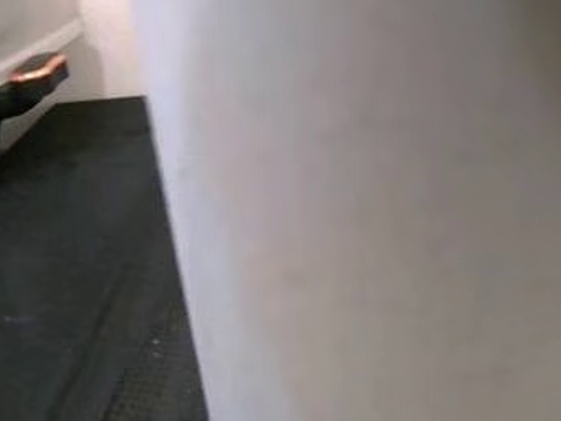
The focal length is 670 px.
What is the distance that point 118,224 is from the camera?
444 millimetres

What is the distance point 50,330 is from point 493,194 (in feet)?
1.14

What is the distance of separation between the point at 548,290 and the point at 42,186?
49.2 cm

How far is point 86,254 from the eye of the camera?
1.373 ft

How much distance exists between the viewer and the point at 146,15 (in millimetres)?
51

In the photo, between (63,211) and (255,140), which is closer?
(255,140)

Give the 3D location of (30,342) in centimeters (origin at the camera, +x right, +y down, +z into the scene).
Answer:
(-12.5, 6.5, 35.5)

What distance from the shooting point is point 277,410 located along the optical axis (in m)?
0.06

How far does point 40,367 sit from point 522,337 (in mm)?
321

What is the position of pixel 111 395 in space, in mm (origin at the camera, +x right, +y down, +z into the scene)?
(-75, 82, 317)

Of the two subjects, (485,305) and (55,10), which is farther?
(55,10)

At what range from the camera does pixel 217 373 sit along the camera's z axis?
6.8cm

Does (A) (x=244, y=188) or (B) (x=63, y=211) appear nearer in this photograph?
(A) (x=244, y=188)

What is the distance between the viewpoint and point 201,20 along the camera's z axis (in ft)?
0.16

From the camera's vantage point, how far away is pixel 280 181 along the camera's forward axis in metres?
0.05

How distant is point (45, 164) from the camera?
0.53 meters

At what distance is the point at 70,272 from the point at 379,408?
1.212 ft

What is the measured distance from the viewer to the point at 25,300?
38.6 centimetres

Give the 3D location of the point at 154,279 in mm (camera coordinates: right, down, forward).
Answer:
(-70, 38, 389)

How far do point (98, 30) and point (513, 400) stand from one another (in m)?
0.65
